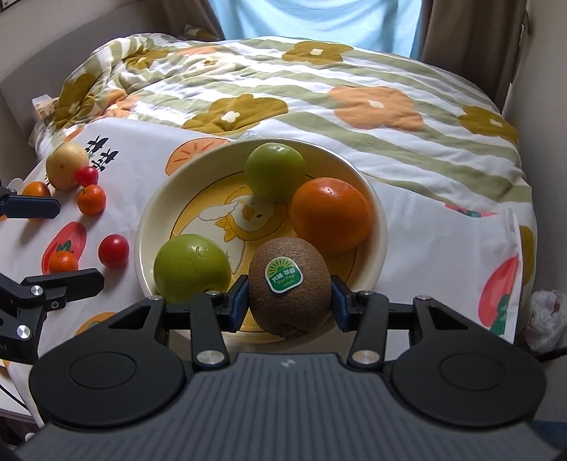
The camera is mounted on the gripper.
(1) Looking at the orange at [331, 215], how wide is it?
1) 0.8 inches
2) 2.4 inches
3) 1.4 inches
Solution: 2
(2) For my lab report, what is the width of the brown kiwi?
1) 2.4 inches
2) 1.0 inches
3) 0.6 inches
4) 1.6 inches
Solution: 4
